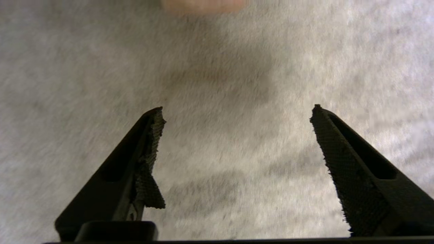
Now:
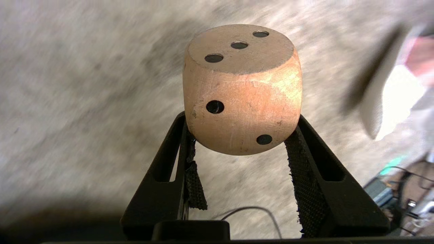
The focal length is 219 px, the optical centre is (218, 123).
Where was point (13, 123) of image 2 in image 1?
out of view
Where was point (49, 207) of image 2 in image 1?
out of view
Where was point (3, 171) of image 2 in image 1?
out of view
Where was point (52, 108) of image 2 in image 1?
out of view
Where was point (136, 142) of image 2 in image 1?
out of view
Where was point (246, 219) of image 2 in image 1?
out of view
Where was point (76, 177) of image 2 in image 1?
out of view
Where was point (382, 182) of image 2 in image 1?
out of view
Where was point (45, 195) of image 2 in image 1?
out of view
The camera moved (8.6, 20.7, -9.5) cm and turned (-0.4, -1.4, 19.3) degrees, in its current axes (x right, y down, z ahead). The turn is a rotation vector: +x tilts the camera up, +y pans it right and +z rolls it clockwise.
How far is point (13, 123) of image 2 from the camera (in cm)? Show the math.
Match in image 1: out of view, so can't triangulate
Depth ≈ 29.8 cm
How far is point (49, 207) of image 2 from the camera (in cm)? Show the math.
Match in image 1: out of view, so can't triangulate
Depth ≈ 38.3 cm
